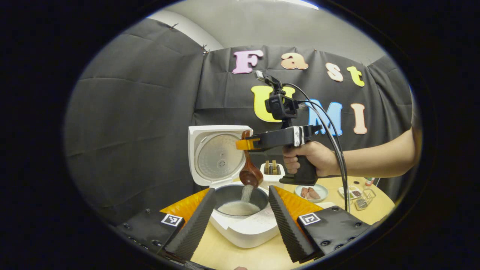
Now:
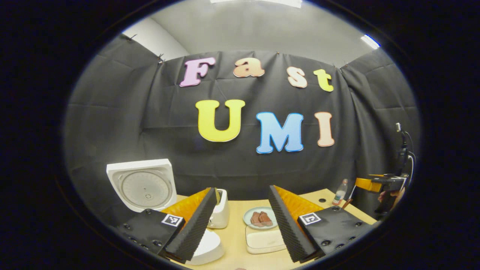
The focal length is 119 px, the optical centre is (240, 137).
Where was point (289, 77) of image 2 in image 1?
[328, 72]
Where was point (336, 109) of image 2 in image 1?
[367, 102]
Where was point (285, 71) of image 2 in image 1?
[324, 66]
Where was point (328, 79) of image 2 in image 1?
[359, 75]
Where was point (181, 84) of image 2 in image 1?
[234, 72]
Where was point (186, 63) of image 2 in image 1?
[235, 53]
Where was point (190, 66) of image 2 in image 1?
[240, 57]
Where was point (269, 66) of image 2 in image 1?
[311, 61]
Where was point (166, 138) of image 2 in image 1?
[221, 118]
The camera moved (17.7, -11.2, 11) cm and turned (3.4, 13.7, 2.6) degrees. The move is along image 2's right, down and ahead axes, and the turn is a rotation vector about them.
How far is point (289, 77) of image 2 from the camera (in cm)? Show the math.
Match in image 1: (328, 72)
Lens distortion: too large to triangulate
Estimated depth ≈ 79.9 cm
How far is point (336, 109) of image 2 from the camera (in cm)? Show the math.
Match in image 1: (367, 102)
Lens distortion: too large to triangulate
Estimated depth ≈ 78.3 cm
